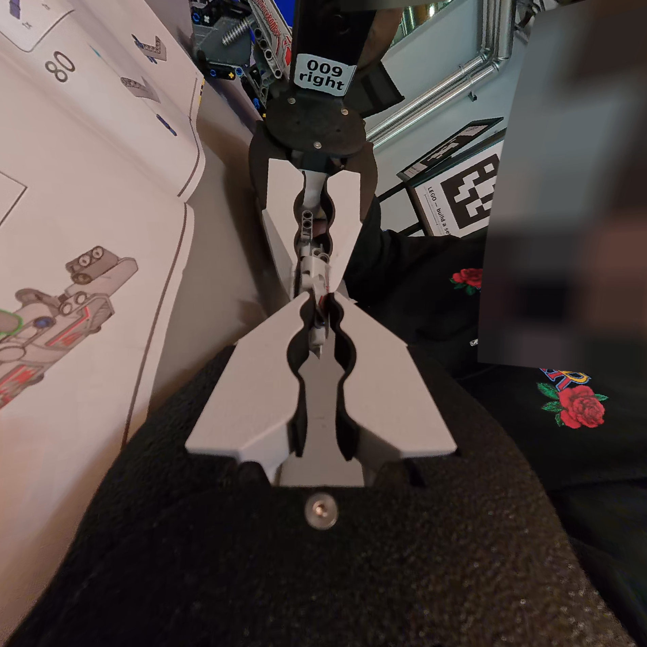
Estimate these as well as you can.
- i need the depth for the red sticker seen at (x=322, y=301)
In cm, please. Return JSON.
- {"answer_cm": 14.5}
- i need the depth for the marker sign seen at (x=470, y=191)
In cm, please. Return JSON.
- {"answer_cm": 78.5}
- i need the depth for the spot at pixel (x=146, y=17)
In cm, please. Return JSON.
- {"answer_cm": 20.2}
- i need the depth for the open instruction booklet seen at (x=86, y=209)
In cm, please. Return JSON.
- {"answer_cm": 9.6}
- i need the depth for the partly built Lego model seen at (x=237, y=43)
In cm, please. Return JSON.
- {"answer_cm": 24.1}
- i need the depth for the spot at pixel (x=173, y=315)
In cm, please. Return JSON.
- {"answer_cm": 12.5}
- Figure out whether the spot at pixel (x=106, y=238) or the spot at pixel (x=315, y=267) is nearer the camera. Return JSON.
- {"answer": "spot at pixel (x=106, y=238)"}
